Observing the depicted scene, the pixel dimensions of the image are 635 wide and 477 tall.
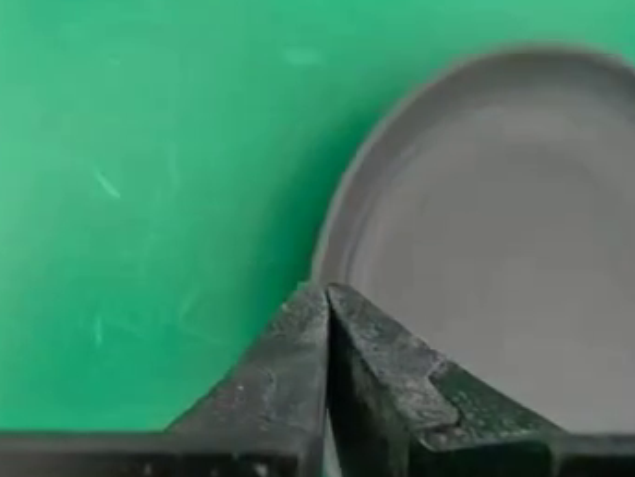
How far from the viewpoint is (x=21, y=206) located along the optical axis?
170 mm

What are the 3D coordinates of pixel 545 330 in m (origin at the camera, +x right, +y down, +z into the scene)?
(0.085, 0.034, 0.231)

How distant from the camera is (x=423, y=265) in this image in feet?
0.694

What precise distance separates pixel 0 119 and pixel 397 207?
129 mm

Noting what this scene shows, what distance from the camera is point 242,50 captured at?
0.200 meters

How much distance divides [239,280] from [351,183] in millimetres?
48

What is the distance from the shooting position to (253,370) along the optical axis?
0.072 m

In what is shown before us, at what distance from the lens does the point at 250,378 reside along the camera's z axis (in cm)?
7.0

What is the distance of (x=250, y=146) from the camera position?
20.0cm

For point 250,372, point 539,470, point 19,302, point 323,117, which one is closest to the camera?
point 539,470

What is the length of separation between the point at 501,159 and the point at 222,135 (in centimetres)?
10.4

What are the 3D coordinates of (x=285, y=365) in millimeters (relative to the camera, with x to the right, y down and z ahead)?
(-4, 15, 73)

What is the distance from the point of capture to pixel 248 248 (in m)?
0.197

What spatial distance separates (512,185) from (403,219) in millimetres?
49

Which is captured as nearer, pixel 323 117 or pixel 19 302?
pixel 19 302

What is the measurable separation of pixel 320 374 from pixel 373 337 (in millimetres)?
14

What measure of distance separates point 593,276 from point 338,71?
12.7cm

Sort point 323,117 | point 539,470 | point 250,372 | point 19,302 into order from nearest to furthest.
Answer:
1. point 539,470
2. point 250,372
3. point 19,302
4. point 323,117

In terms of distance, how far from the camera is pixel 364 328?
86mm

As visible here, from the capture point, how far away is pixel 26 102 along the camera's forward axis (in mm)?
172

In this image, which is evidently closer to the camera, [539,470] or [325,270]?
[539,470]

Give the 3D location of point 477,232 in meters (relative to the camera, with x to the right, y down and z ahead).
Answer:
(0.057, -0.003, 0.221)

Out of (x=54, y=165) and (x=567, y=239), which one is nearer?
(x=54, y=165)
